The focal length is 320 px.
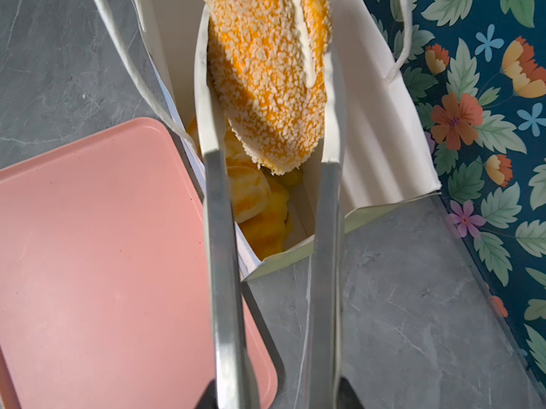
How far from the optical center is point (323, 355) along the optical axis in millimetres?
77

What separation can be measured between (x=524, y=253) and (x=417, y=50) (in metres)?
0.296

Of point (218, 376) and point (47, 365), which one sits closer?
point (218, 376)

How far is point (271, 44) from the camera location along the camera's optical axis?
119 millimetres

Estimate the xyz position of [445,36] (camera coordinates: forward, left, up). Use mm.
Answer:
(408, -220, 201)

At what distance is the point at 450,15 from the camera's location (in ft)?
1.283

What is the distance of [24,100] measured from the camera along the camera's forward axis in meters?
0.427

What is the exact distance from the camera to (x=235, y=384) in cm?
7.2

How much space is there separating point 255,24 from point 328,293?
0.094 metres

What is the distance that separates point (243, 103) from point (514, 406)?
541mm

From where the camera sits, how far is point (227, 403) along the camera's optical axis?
7.1cm

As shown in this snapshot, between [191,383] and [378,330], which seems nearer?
[191,383]

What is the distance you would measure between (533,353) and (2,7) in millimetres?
882

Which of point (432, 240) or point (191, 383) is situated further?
point (432, 240)

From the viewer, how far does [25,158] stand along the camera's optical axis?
1.339 ft

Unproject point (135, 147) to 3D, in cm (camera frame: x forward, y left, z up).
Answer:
(42.9, 18.2, 7.1)

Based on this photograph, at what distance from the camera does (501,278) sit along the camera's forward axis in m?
0.452
